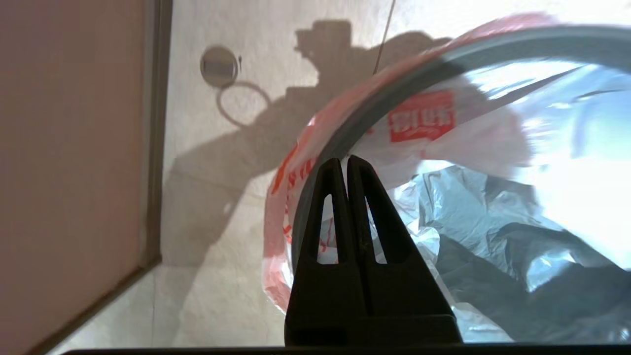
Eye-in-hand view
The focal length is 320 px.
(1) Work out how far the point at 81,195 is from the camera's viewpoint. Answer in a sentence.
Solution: Looking through the camera, the point at 81,195 is about 40.8 cm away.
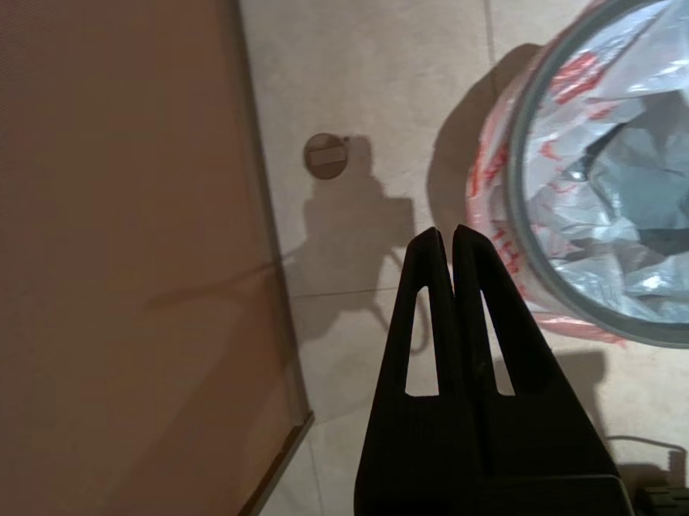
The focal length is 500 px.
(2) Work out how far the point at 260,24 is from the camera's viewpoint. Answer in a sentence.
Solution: Looking through the camera, the point at 260,24 is about 67.5 cm away.
